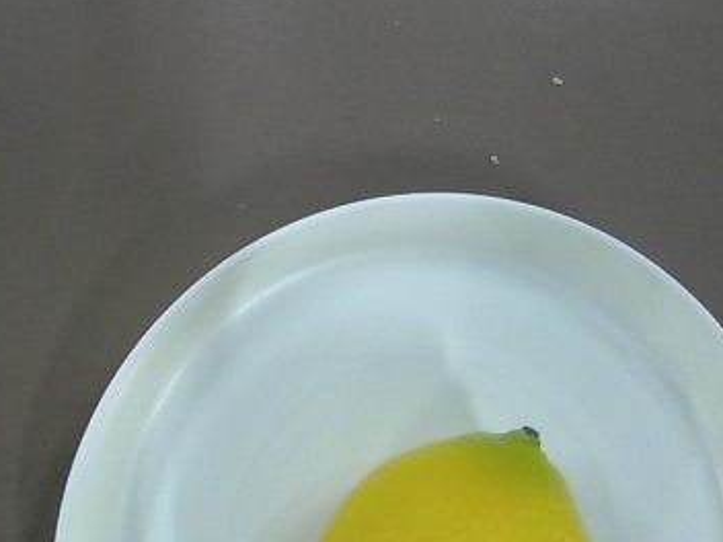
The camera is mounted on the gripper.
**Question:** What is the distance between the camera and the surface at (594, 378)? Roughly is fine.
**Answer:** 0.26 metres

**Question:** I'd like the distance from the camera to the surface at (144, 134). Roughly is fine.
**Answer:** 0.24 metres

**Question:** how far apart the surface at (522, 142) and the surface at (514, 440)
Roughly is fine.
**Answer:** 0.08 metres

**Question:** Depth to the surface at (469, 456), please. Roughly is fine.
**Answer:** 0.22 metres

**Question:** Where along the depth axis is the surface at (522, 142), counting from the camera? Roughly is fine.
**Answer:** 0.26 metres

